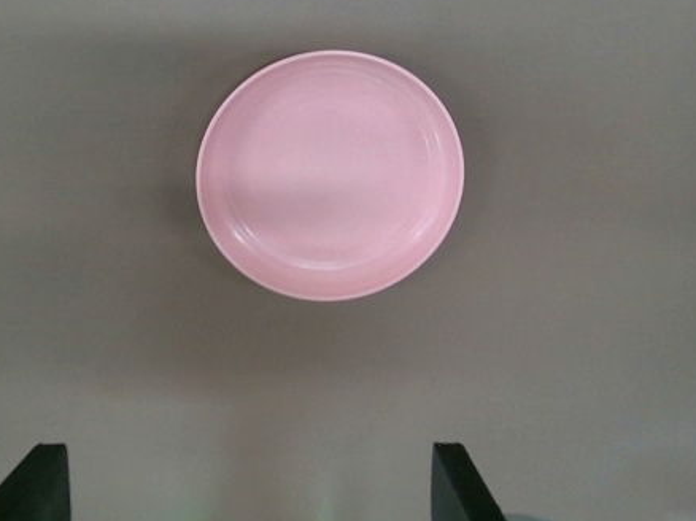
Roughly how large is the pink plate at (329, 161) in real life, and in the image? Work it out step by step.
Real size ≈ 19.8 cm
Opposite edges: (197, 175), (463, 175)
Size in the image = 463 − 197 = 266 px
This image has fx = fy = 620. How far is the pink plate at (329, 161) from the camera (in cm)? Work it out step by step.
Distance = focal length × real size ÷ size in the image = 620 × 19.8 ÷ 266 = 46.2 cm
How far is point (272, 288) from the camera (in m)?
0.494
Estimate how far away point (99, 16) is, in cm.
42.2
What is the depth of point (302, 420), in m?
0.584
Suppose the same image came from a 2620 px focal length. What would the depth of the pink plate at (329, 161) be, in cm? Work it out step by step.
Distance = focal length × real size ÷ size in the image = 2620 × 19.8 ÷ 266 = 195.0 cm
